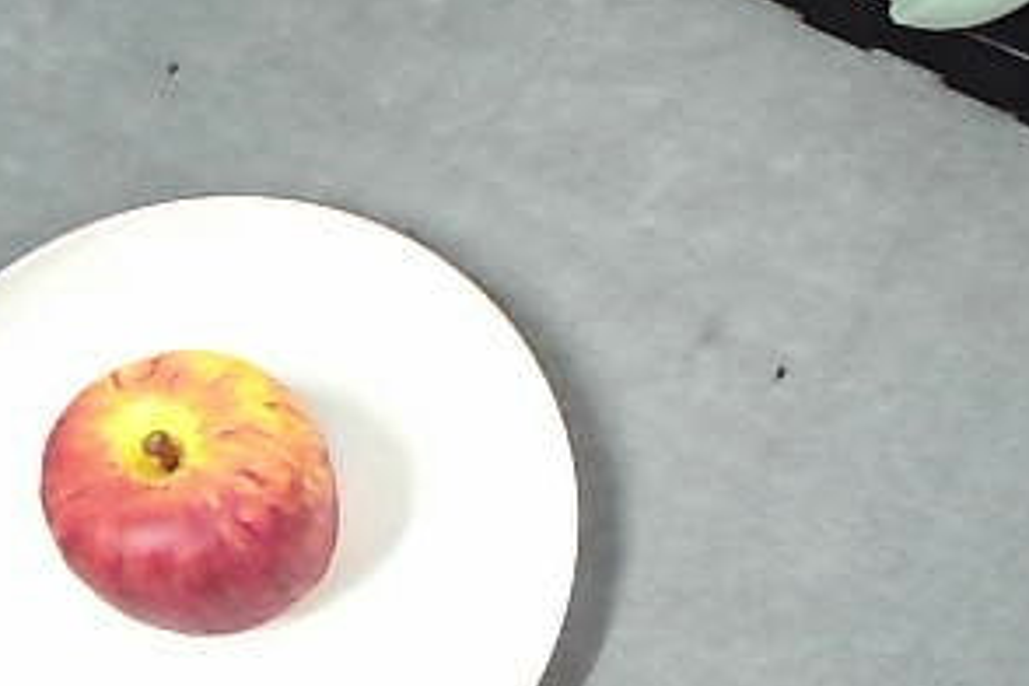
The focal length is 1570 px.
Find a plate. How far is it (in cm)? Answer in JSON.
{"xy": [397, 652], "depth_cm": 43.3}
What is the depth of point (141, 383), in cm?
39.4
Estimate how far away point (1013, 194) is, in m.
0.482
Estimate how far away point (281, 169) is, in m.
0.491
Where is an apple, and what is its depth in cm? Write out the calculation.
Position in the image: (183, 491)
Endpoints: (43, 493), (337, 493)
Size in pixels = 337 − 43 = 294 px
Actual size ≈ 7.2 cm
Distance from the camera = focal length × actual size / size in pixels = 1570 × 7.2 / 294 = 38.4 cm
